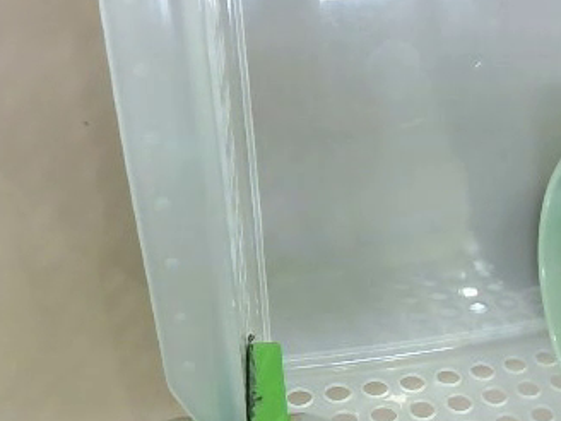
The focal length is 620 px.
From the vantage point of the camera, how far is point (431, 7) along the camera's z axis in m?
0.15

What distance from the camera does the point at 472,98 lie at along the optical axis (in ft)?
0.54

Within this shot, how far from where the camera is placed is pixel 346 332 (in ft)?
0.64

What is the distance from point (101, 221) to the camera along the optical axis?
0.17 metres

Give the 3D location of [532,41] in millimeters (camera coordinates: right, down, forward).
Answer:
(70, -46, 158)

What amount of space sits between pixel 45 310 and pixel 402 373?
115 millimetres

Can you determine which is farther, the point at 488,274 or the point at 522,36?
the point at 488,274

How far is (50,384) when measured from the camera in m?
0.19

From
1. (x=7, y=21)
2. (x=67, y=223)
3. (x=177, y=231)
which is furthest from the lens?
(x=67, y=223)

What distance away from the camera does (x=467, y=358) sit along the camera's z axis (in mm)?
196

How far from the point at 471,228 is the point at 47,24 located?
0.13 meters

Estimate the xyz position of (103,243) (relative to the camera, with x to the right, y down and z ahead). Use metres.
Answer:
(-0.051, 0.010, 0.172)

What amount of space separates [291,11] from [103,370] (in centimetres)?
12.5

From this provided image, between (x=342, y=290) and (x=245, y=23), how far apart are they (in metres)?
0.08

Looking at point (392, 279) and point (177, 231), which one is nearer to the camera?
point (177, 231)

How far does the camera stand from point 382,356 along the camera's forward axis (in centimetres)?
19.9

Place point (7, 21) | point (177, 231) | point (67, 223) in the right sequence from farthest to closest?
point (67, 223) > point (7, 21) > point (177, 231)

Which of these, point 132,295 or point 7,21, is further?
point 132,295

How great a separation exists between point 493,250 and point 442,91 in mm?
56

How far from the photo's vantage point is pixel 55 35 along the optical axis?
0.15 m

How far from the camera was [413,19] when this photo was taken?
0.502ft

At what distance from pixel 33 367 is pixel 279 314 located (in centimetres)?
8.3

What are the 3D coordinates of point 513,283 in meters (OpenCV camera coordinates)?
(0.076, 0.024, 0.192)
